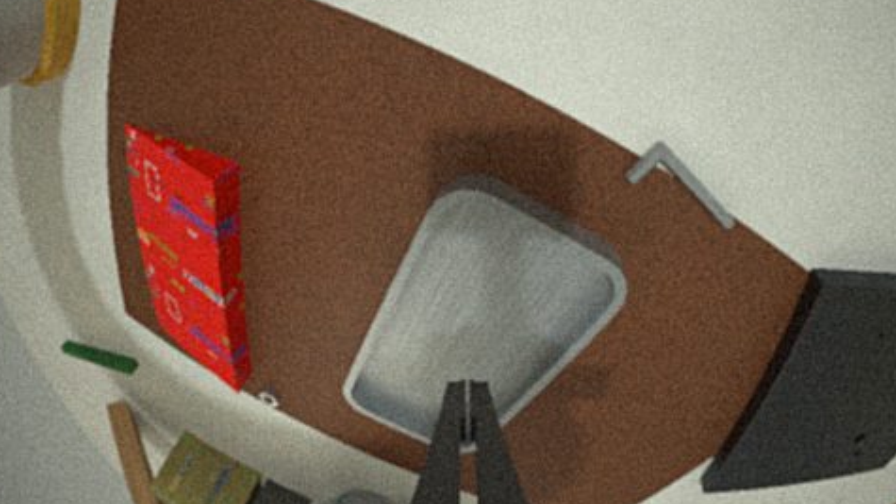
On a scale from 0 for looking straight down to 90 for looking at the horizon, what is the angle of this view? Roughly 35 degrees.
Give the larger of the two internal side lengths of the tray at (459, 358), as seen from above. Roughly 14.4 centimetres.
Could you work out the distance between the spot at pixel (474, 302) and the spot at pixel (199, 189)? Roughly 13.1 centimetres.
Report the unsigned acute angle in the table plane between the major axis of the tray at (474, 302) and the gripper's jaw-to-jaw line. Roughly 64 degrees.
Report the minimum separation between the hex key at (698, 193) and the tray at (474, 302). Roughly 2.6 centimetres.
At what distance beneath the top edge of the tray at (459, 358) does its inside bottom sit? Roughly 1.0 centimetres.
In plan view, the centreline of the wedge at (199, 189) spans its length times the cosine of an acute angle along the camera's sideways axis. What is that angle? Roughly 76 degrees.
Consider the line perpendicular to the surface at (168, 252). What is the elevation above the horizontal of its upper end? Roughly 77 degrees.
